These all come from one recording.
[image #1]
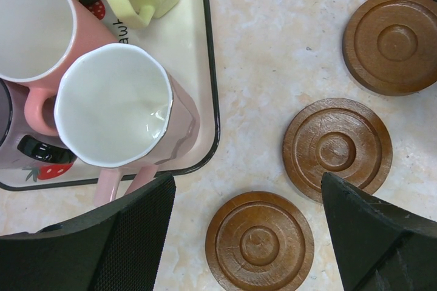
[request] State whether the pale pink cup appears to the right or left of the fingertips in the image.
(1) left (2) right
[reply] 1
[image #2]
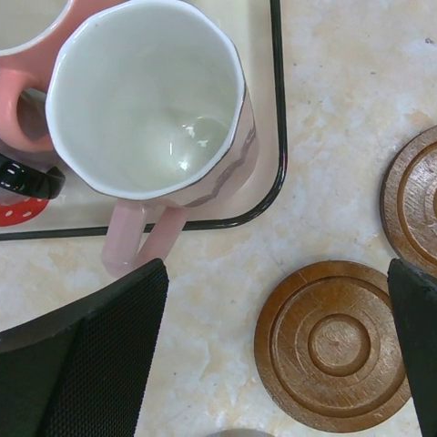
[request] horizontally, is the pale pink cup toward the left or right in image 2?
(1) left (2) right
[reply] 1
